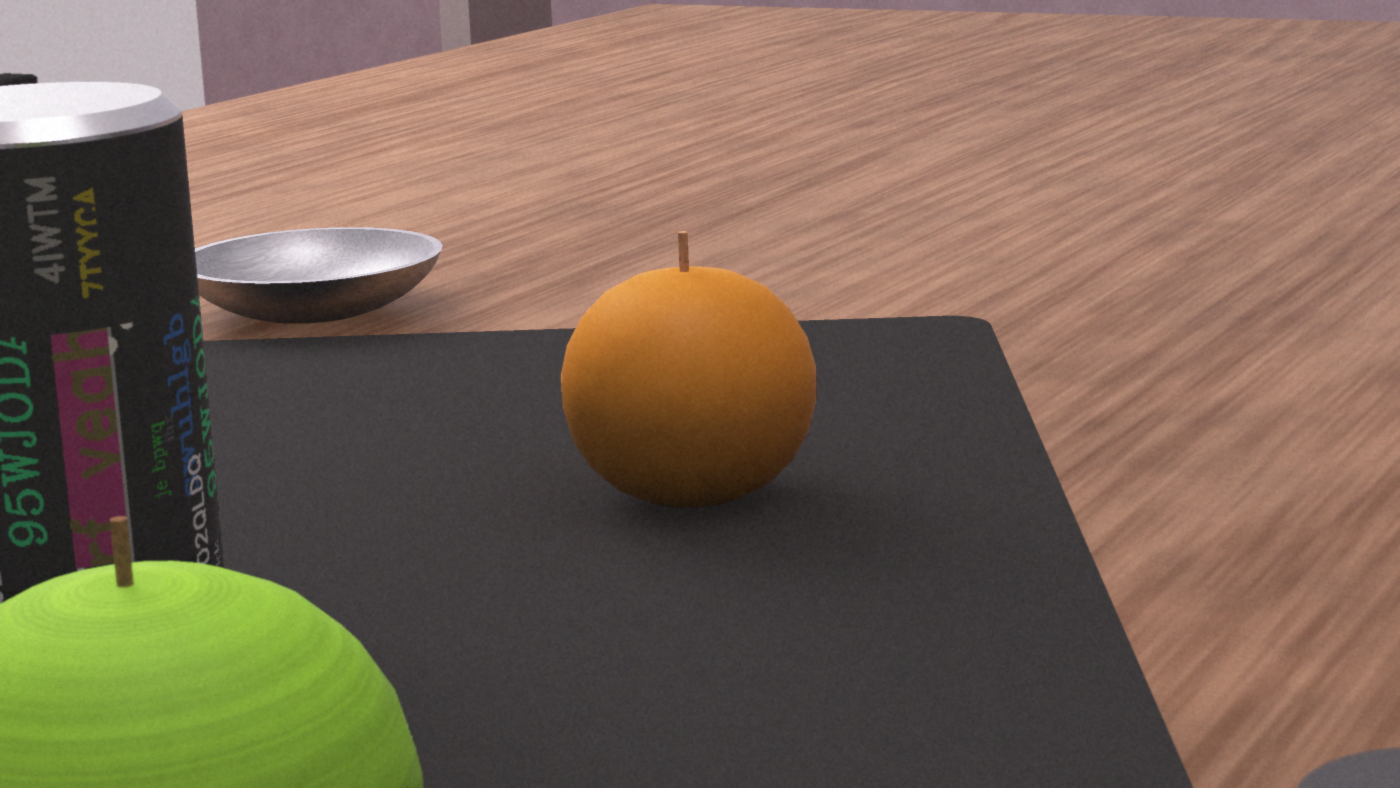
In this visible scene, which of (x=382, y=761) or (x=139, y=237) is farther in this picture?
(x=139, y=237)

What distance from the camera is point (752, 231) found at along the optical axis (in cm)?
98.7

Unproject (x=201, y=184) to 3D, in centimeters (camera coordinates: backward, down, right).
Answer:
(-113.8, -9.6, -22.8)

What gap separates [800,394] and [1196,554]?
0.106m

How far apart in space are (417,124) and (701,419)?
0.707 m

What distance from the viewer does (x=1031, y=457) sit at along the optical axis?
67.4cm

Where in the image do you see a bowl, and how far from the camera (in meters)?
[312, 263], 0.912 meters

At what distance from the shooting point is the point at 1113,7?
13.636ft

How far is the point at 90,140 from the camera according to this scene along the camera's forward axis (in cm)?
51.5

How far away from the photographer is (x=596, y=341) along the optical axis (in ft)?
2.041

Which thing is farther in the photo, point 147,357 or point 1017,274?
point 1017,274

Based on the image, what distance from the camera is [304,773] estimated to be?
348mm

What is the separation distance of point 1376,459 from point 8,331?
0.356 meters

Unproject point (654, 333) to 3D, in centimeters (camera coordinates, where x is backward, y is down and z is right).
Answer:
(-61.4, -1.5, -1.1)

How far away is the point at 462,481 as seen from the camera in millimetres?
673

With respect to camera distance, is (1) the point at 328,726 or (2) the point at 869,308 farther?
(2) the point at 869,308

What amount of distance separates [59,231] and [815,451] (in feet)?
0.799

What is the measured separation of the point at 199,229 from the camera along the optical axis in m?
1.034
